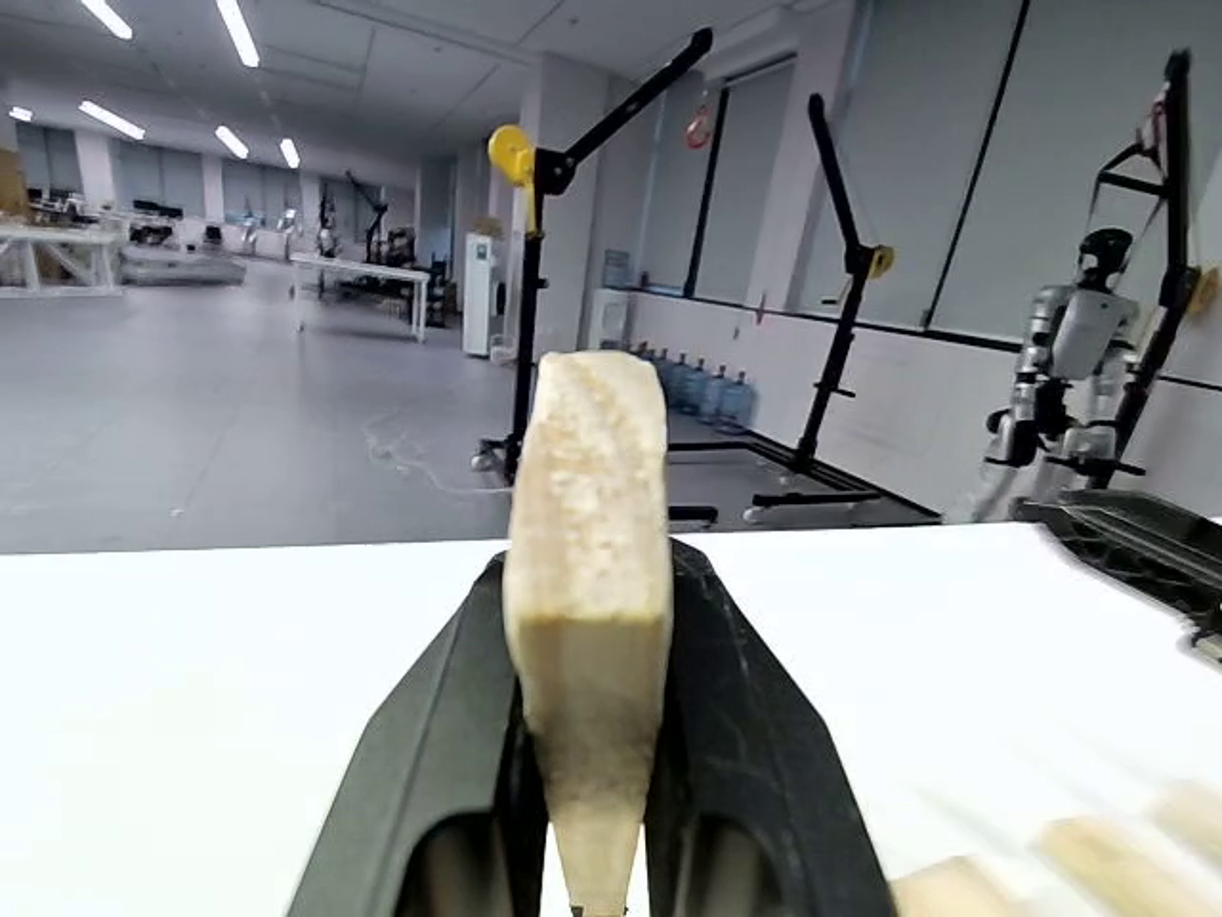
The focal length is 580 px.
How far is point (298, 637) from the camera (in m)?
0.369
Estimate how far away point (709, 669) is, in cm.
6.4
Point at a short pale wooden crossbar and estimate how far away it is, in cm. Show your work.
Position in the image: (587, 574)
Endpoints: (506, 634), (671, 634)
Size in the image = 671 - 506 = 165 px
Physical size ≈ 1.6 cm
Depth = focal length × physical size / size in the image = 580 × 1.6 / 165 = 5.6 cm
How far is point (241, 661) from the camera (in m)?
0.341
